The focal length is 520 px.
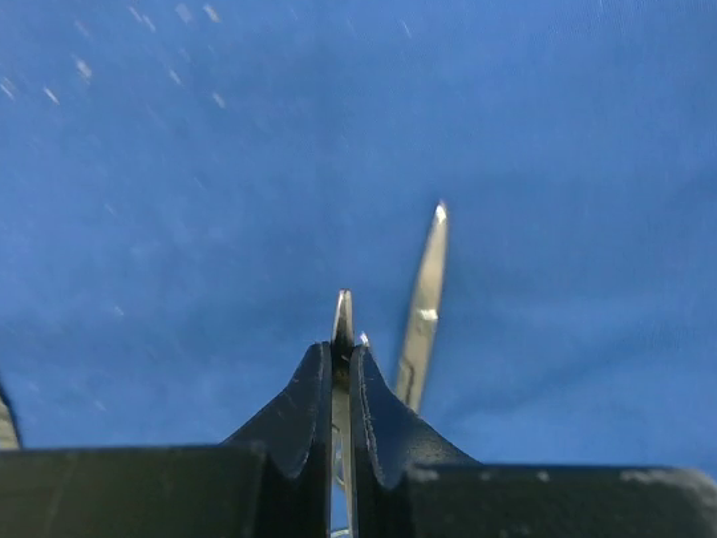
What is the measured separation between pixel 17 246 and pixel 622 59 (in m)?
0.21

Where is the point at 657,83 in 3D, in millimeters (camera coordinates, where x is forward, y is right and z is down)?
(170, 95, -59)

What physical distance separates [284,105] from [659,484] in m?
0.16

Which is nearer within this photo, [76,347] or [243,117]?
[243,117]

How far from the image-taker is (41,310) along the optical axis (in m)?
0.20

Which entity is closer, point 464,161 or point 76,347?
point 464,161

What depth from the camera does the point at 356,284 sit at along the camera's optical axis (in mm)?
192

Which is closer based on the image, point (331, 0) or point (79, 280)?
point (331, 0)

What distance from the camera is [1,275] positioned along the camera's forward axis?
190mm

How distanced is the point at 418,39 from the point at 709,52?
9.1 cm

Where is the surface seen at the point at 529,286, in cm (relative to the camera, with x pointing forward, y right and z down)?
(19.3, 6.3, 0.6)

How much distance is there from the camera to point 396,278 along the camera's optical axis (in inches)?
7.54

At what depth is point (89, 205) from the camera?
18.2 cm

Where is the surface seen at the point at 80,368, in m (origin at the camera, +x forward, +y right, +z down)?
(0.208, -0.114, 0.041)

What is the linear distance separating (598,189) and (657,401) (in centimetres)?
10.1

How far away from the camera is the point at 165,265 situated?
189 millimetres

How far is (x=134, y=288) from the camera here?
192mm

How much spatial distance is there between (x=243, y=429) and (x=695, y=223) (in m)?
0.17

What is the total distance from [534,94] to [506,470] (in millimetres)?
162

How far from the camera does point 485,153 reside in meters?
0.18

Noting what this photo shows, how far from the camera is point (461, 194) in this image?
18.1 cm
